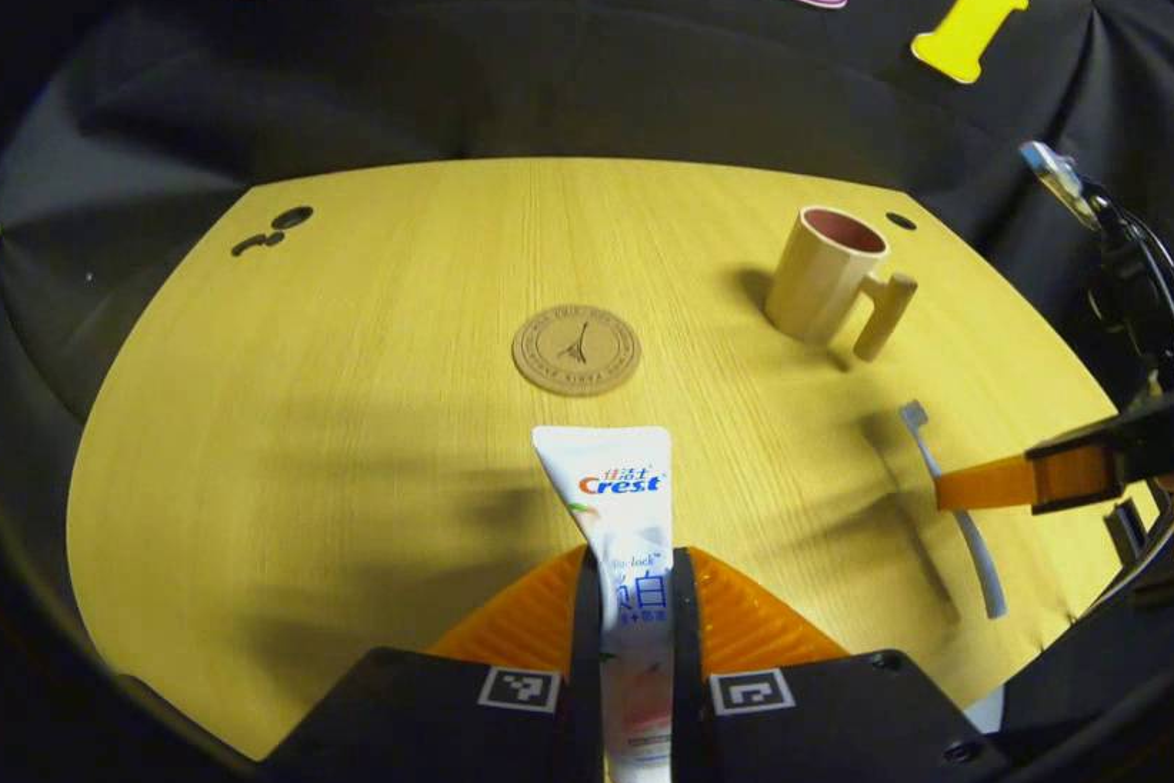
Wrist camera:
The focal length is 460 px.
How far back from the lens is the tan cup? -> It's 0.298 metres away.
Kindly provide the distance between the white toothbrush at <913, 413> and the white toothpaste tube at <609, 463>. -> Looks like 0.298 metres.
Grasp planning: width of the round brown coaster? -> Somewhere near 0.090 metres.
